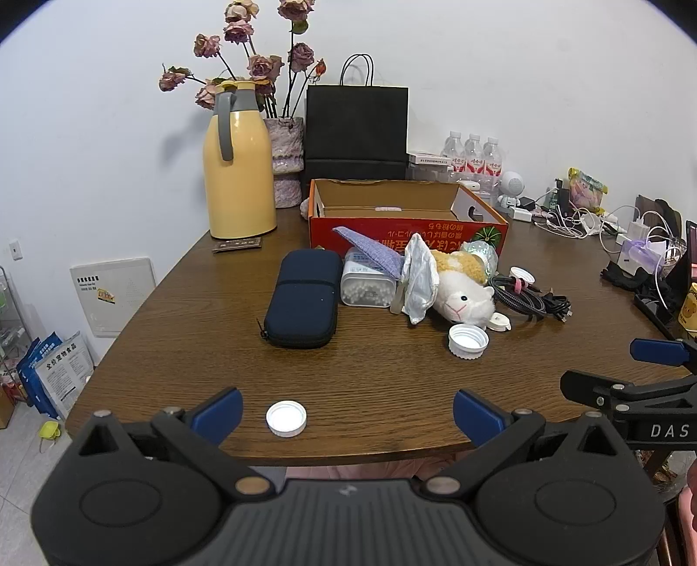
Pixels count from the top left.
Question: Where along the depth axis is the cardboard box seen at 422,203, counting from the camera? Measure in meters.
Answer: 0.67m.

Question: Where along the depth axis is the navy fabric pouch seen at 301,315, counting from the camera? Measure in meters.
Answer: 0.31m.

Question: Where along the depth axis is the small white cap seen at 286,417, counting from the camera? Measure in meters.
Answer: 0.23m.

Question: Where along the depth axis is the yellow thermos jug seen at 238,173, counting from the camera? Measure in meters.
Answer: 0.52m.

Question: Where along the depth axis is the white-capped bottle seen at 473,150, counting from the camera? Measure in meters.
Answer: 0.81m.

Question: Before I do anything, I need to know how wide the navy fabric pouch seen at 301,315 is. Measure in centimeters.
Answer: 7cm.

